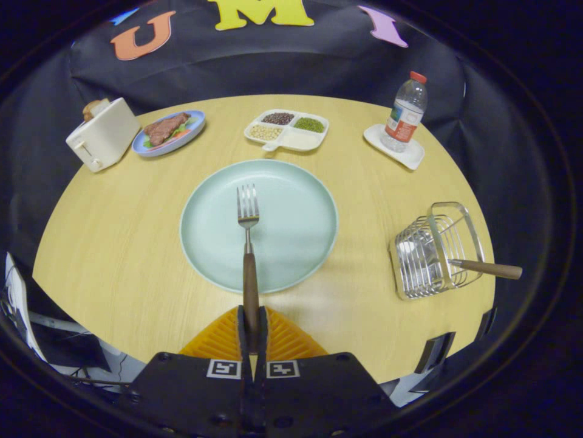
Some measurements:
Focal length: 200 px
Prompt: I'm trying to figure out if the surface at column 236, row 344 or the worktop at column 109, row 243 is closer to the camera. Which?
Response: The surface at column 236, row 344

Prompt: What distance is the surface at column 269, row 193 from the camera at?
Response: 28.6 cm

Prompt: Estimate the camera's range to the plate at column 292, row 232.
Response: 25.5 cm

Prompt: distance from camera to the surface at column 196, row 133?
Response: 35.6 cm

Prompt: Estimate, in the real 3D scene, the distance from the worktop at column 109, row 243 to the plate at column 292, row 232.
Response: 30.5 cm

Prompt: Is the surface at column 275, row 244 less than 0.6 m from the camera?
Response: Yes

